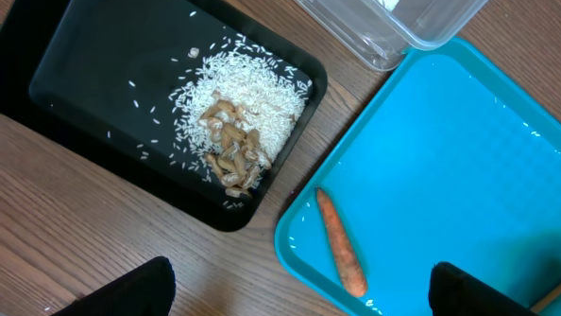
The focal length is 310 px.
<question>If the gripper visits the carrot and then comes home, is the homeward part of the trip rightward as seen from the wrist camera?
A: no
B: yes</question>
<answer>A</answer>
<question>If the gripper was sweeping rightward in the camera view to line up with the carrot and stopped now, which describes its error, overshot or stopped short?
A: stopped short
B: overshot</question>
<answer>A</answer>
